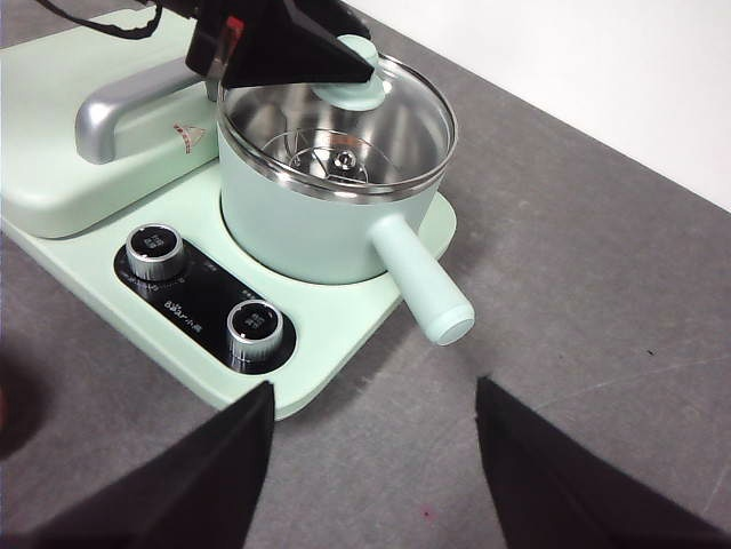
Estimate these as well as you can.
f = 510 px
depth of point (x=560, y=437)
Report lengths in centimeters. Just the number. 9.3
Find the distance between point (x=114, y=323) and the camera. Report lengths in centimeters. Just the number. 32.4
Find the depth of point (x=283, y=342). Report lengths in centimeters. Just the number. 32.4
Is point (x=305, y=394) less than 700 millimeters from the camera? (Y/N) Y
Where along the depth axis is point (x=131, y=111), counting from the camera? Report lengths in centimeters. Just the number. 33.3
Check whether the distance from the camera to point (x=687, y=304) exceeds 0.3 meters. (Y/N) Y
